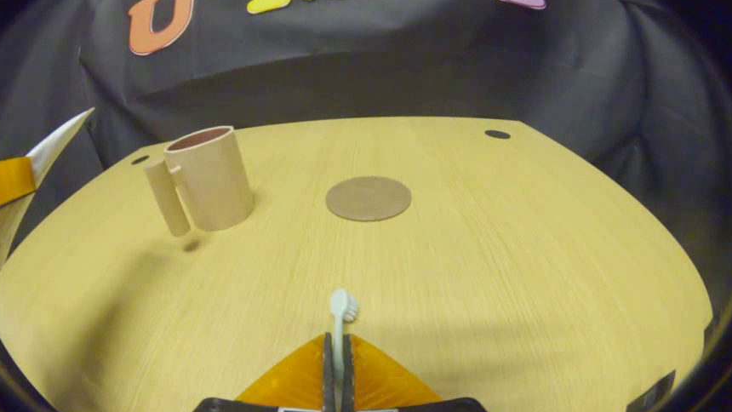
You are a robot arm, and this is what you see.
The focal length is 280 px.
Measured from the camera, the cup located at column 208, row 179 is 8.9 inches away.
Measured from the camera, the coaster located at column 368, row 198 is 11.8 inches away.
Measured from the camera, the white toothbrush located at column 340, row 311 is 6.3 inches away.
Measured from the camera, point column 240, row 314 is 6.5 inches away.
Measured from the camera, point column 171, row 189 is 7.7 inches away.
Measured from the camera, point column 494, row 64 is 20.1 inches away.
